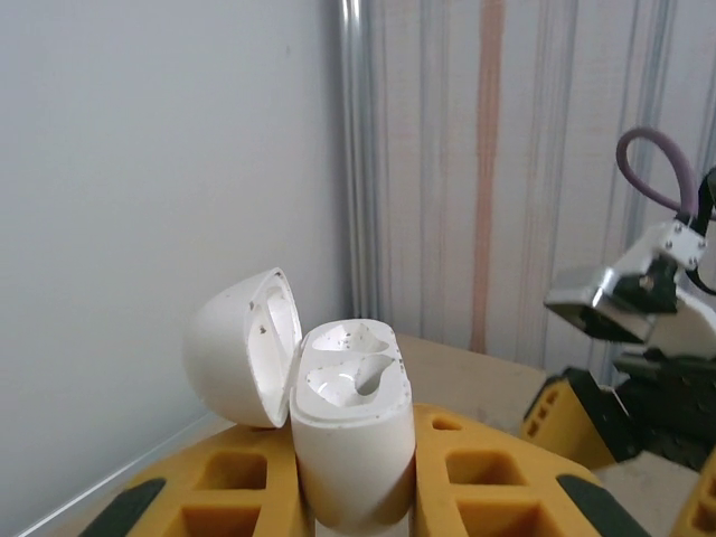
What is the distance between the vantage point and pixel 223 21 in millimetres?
649

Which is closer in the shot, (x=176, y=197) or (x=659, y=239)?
(x=659, y=239)

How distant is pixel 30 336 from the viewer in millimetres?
508

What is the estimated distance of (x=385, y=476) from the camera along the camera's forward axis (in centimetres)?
6.6

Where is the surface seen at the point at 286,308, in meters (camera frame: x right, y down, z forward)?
(-0.015, 0.009, 0.096)

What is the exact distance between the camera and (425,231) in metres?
0.84

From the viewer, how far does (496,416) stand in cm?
60.3

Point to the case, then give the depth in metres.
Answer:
(351, 448), 0.063 metres

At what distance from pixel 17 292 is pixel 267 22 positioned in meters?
0.55

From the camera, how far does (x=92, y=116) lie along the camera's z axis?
1.719ft

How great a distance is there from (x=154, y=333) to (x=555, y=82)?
0.70 meters

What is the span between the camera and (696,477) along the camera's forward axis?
0.48 m

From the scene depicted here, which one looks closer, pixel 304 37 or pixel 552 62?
pixel 552 62

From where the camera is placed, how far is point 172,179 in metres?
0.62

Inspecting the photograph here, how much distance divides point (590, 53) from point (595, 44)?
1.2 cm

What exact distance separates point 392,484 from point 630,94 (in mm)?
711

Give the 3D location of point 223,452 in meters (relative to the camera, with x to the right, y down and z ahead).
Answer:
(-0.021, 0.030, 0.071)
